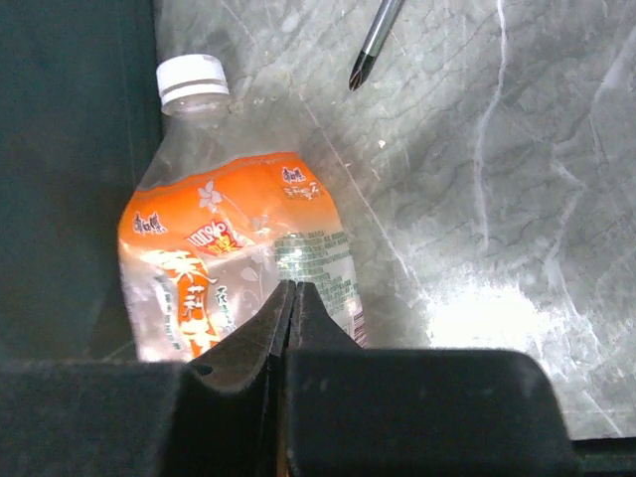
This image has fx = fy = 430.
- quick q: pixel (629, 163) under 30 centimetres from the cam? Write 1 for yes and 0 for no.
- 1
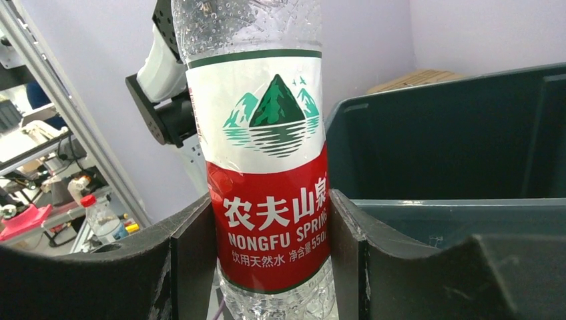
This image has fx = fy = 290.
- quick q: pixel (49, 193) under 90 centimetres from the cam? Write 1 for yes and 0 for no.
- 0
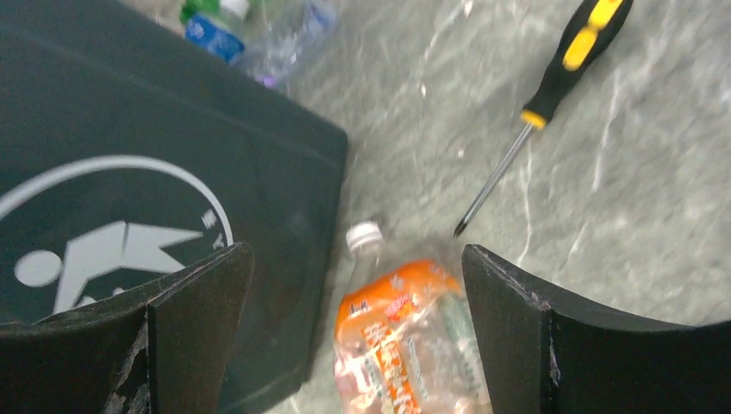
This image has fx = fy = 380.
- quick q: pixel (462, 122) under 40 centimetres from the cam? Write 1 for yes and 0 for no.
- 1
